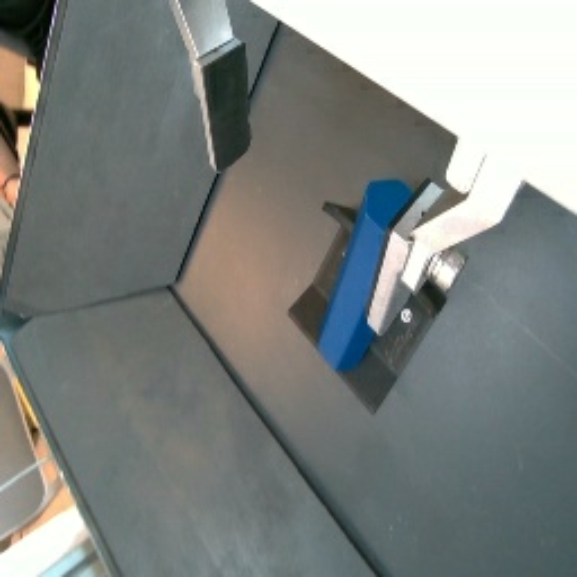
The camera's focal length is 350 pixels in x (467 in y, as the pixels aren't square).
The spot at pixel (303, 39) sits 39.3 centimetres from the camera.
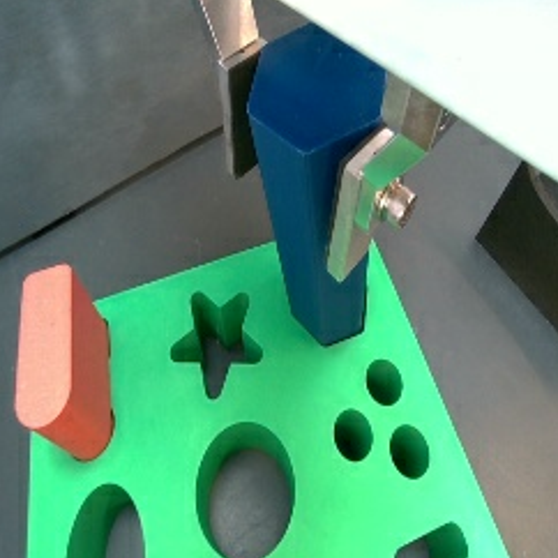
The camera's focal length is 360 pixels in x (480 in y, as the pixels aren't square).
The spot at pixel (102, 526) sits 20.8 centimetres from the camera.
